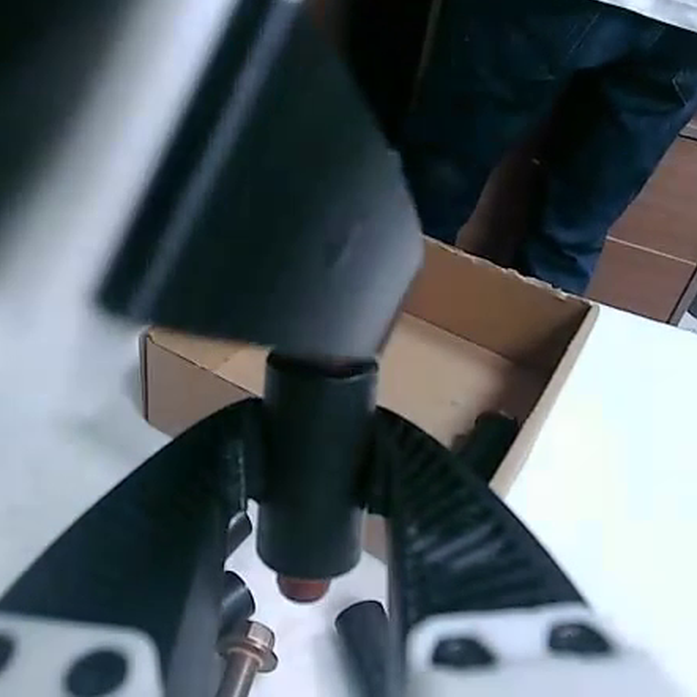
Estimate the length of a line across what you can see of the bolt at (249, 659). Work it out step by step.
True size ≈ 1.7 cm
Edges: (225, 658), (277, 661)
Size in pixels = √((277 − 225)² + (661 − 658)²) = 52 px
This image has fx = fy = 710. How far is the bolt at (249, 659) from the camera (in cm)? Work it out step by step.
Distance from the camera = focal length × true size / size in pixels = 710 × 1.7 / 52 = 23.2 cm
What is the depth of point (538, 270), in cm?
101.4
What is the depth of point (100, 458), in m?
0.300
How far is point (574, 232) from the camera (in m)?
0.971
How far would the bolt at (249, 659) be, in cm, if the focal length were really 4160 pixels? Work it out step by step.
Distance from the camera = focal length × true size / size in pixels = 4160 × 1.7 / 52 = 136.0 cm
